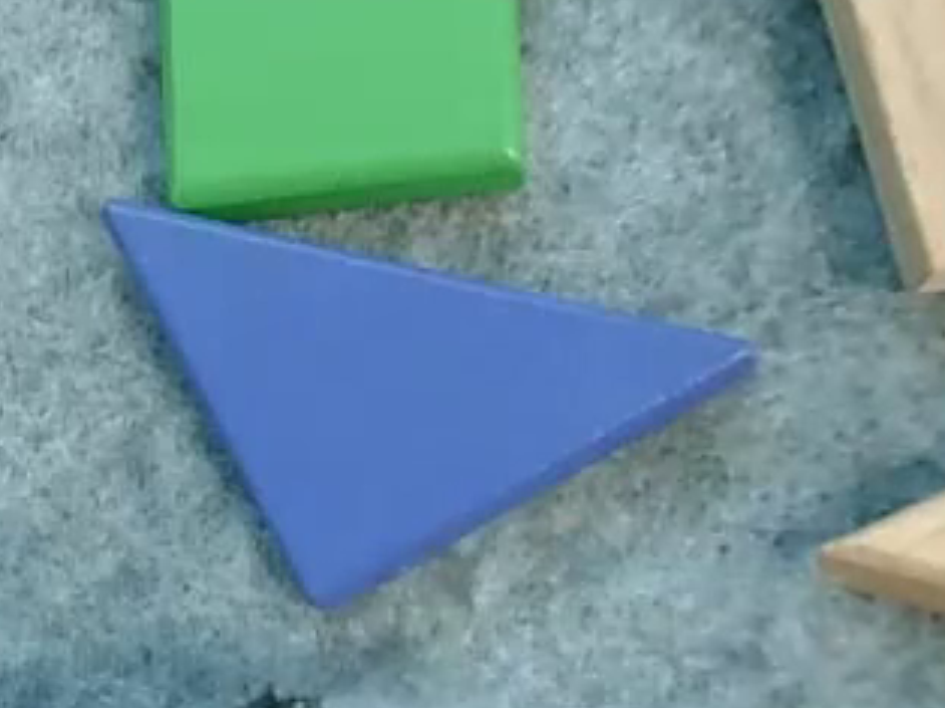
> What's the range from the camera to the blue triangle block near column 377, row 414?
12.7 centimetres
